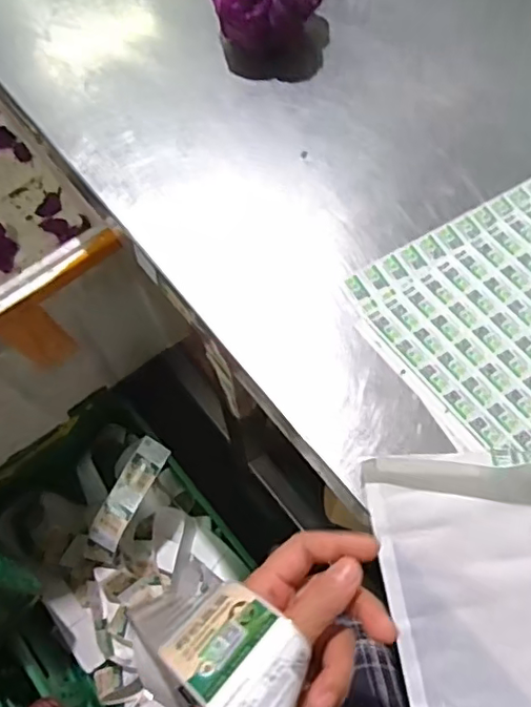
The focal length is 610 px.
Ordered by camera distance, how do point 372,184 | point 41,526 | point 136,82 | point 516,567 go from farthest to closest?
1. point 41,526
2. point 136,82
3. point 372,184
4. point 516,567

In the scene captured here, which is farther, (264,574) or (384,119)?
(384,119)

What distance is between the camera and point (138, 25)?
670 mm

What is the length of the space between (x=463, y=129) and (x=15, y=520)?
1049 millimetres

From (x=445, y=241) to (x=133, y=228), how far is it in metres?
0.28

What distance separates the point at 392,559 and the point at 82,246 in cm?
50.5

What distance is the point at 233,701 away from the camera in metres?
0.29

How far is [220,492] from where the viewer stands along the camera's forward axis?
1086 millimetres

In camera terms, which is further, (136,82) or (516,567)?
(136,82)

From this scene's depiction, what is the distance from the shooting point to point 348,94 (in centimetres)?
62.2

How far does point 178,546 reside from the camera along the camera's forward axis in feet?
3.82

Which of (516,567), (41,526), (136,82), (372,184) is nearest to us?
(516,567)

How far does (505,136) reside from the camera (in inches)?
23.55

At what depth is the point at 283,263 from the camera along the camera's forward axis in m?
0.55

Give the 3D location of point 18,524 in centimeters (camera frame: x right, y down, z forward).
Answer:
(-50.0, 34.7, 118.0)

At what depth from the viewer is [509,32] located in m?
0.66

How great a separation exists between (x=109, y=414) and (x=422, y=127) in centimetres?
76.0

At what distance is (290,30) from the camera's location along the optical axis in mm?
596

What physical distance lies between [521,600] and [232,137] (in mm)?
482

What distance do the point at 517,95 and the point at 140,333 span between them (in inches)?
22.29

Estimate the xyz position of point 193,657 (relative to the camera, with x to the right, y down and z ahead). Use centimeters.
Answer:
(-3.9, 16.1, 31.2)

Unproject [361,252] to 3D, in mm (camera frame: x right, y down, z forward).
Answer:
(82, -87, 546)

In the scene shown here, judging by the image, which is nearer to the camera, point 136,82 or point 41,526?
point 136,82
